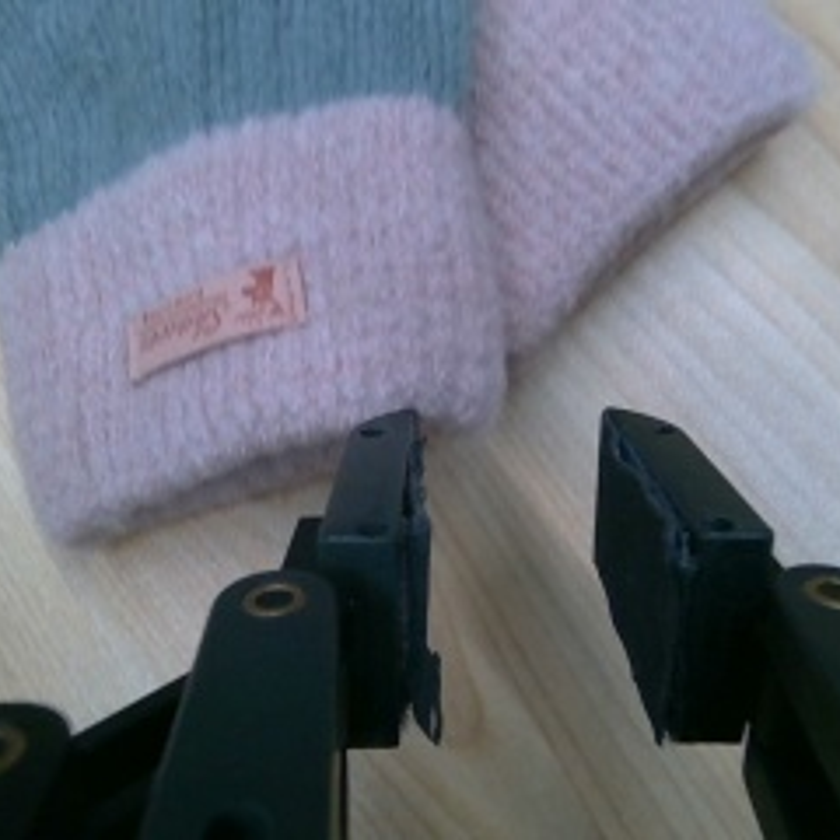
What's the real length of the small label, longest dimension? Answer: 29 mm
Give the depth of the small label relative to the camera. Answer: 116 mm
